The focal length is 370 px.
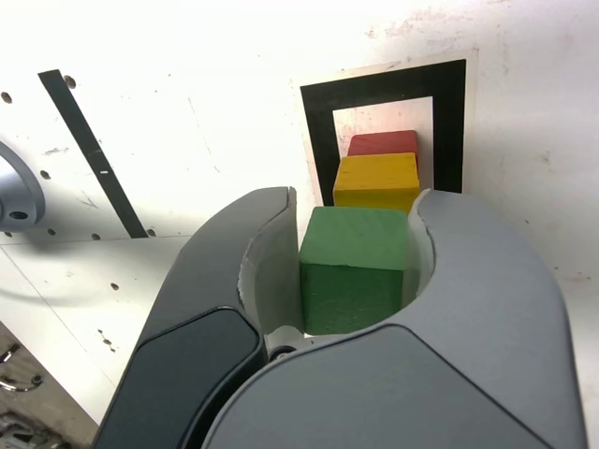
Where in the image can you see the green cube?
(354, 266)

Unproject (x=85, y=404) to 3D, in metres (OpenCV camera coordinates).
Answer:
(-0.347, 0.295, 0.594)

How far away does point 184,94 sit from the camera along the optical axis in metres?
0.250

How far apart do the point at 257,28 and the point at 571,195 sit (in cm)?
22.5

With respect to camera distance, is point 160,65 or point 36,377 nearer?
point 160,65

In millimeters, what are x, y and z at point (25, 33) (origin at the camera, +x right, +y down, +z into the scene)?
(-185, -131, 248)

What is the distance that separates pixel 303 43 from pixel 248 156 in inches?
3.43

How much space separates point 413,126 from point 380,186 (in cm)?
8.0

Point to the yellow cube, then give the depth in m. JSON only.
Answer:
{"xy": [375, 182], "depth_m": 0.177}

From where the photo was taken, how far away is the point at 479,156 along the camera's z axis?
0.763ft

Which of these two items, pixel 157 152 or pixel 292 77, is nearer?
pixel 292 77

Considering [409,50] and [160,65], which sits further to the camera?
[160,65]

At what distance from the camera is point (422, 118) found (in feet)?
0.744

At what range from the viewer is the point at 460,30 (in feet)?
0.644

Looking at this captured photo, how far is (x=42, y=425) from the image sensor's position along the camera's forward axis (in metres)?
2.647

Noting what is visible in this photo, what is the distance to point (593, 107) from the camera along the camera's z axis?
0.204 m

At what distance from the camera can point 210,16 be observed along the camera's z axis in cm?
21.8

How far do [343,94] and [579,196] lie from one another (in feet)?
0.545

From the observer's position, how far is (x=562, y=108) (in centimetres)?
20.7
